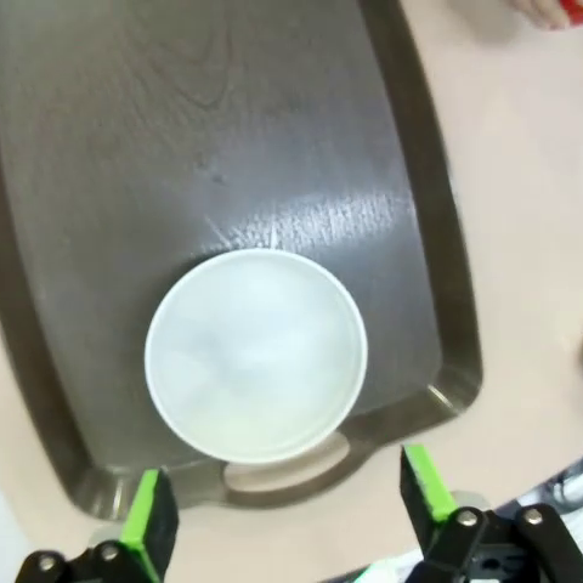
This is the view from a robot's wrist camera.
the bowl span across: 113mm
